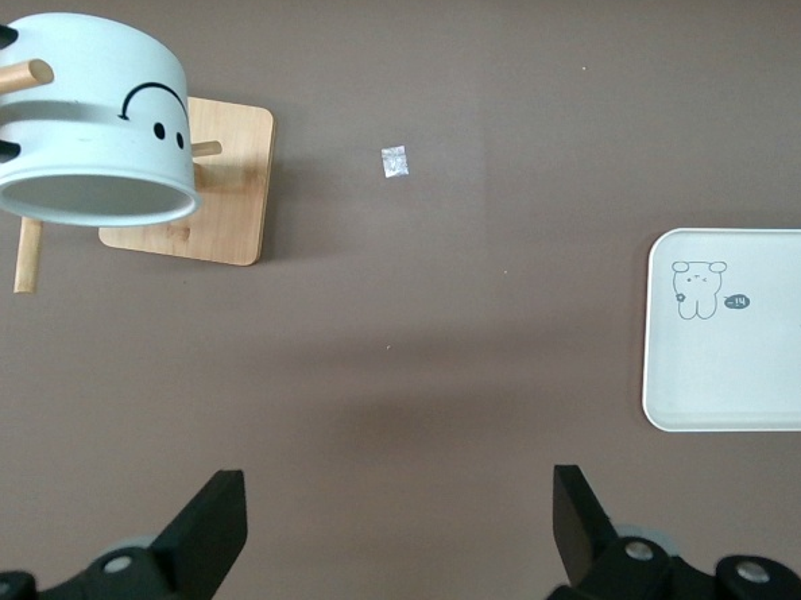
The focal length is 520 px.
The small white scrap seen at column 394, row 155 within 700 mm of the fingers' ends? Yep.
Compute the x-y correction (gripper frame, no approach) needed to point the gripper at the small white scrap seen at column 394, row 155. 33 mm to the left / 159 mm up.
